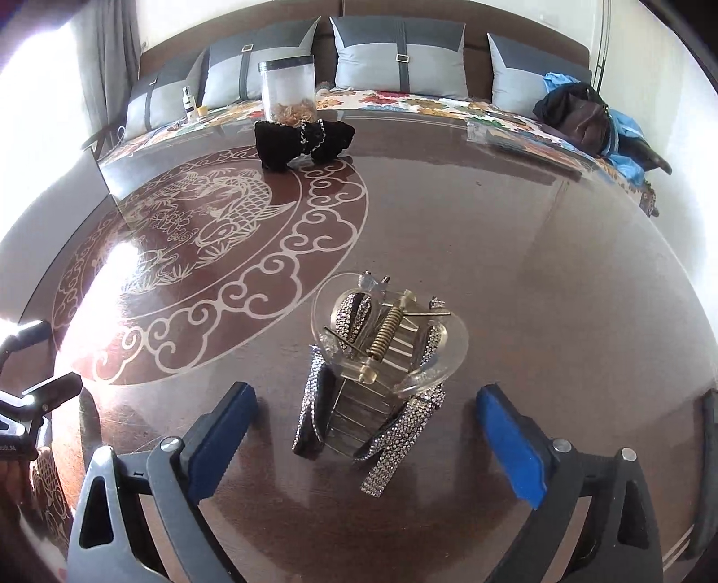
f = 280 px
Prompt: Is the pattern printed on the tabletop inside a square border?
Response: No, the pattern on the tabletop is inside a round border.

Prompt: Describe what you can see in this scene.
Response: A gripper with blue-padded fingers is poised over a glossy brown table where a clear claw clip with glittery ribbon lies. Further back on the table are a black bow-shaped item and a clear container with a dark rim. Behind the table is a brown seat with grey cushions, a floral cover and a pile of dark and blue fabric.

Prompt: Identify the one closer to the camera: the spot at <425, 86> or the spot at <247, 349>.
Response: The spot at <247, 349>

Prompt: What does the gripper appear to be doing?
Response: It seems to be lining up to pick up the clear claw clip with the glittery ribbon.

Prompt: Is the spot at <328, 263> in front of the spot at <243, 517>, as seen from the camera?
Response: No

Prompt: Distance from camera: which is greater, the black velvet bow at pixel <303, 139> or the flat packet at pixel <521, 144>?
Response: The flat packet

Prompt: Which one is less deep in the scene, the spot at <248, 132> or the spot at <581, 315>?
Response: The spot at <581, 315>

